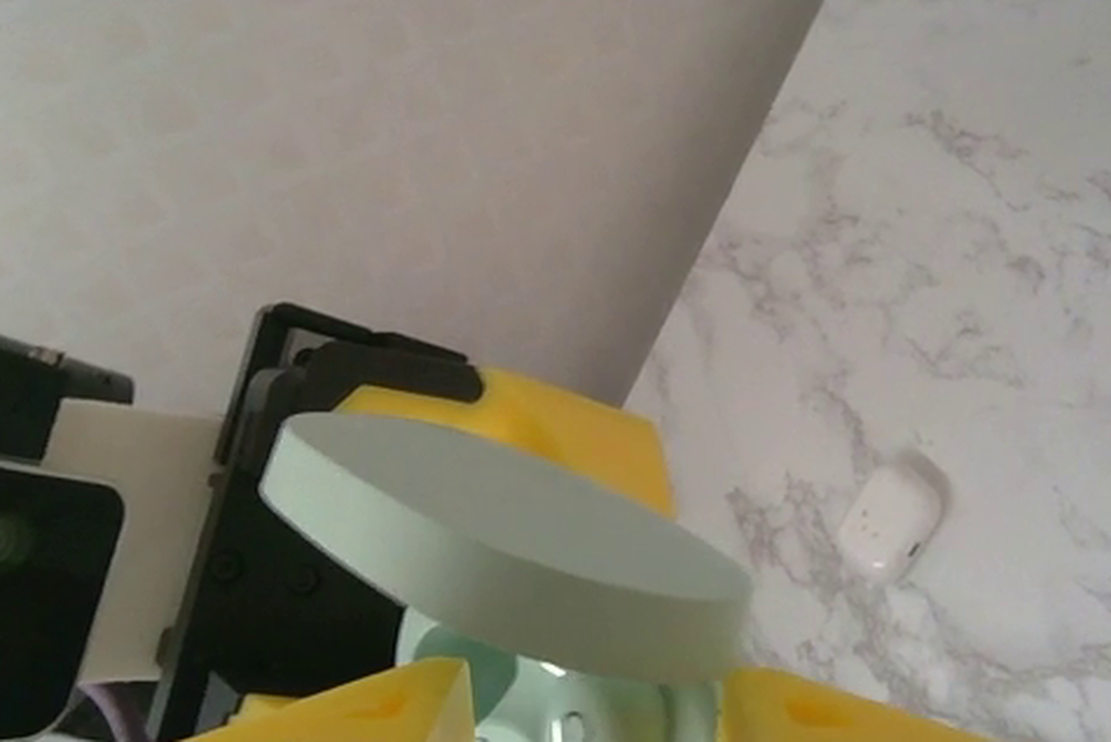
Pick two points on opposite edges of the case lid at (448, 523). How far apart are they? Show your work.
Actual size ≈ 5.2 cm
Edges: (274, 454), (739, 640)
Apparent size = √((739 - 274)² + (640 - 454)²) = 501 px
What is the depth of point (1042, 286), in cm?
45.0
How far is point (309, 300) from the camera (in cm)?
67.4
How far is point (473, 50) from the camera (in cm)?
65.0
